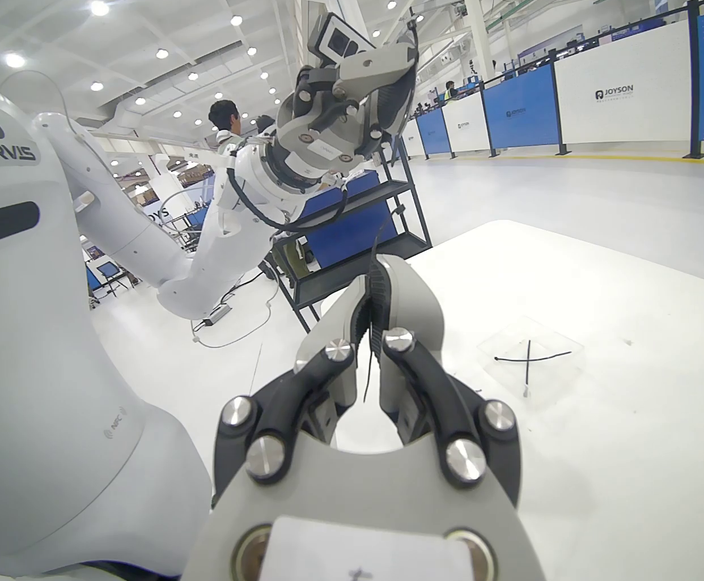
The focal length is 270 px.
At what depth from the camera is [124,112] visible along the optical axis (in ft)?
16.200

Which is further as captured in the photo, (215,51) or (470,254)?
(215,51)

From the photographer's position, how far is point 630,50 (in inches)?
70.60

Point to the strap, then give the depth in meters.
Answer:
[368,373], 0.468 meters

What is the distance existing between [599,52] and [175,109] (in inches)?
280.48

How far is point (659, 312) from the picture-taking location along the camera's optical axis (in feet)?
1.112

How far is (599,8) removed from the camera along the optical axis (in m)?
3.108

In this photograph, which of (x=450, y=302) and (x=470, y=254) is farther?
(x=470, y=254)

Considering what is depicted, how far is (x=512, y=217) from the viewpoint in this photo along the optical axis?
2165 mm

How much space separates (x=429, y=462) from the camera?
0.061 m

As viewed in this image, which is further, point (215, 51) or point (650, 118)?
point (215, 51)

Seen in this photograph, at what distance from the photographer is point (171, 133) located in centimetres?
576.2

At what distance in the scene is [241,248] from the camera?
1.123 ft

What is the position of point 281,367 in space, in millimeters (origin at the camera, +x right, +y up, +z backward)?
(-459, -527, -1890)

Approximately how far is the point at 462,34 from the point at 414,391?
647.1cm

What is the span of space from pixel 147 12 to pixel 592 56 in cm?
510.0

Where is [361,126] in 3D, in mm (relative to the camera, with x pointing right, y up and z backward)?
(10, 124, -196)

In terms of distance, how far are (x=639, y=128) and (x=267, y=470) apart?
3.536m
